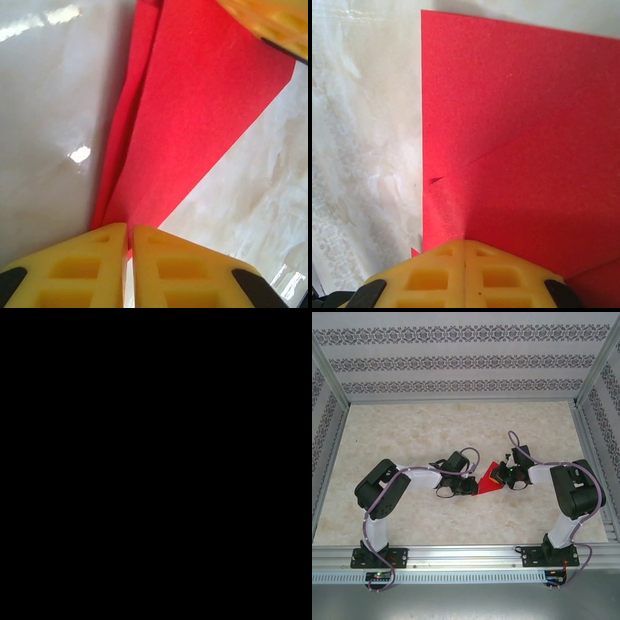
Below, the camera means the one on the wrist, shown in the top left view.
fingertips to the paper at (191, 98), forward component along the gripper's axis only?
2.6 centimeters.
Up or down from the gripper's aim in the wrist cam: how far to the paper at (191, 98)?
3.8 centimeters up.
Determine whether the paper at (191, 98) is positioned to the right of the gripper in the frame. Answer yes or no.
Yes.
